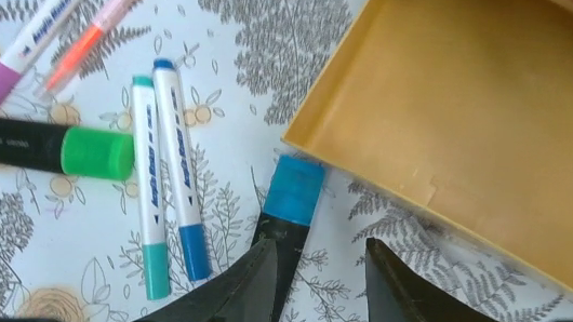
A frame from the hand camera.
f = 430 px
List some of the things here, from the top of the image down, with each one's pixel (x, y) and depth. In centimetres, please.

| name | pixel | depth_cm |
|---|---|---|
| white and blue marker | [170, 101] | 23.0 |
| white and blue marker | [146, 133] | 23.0 |

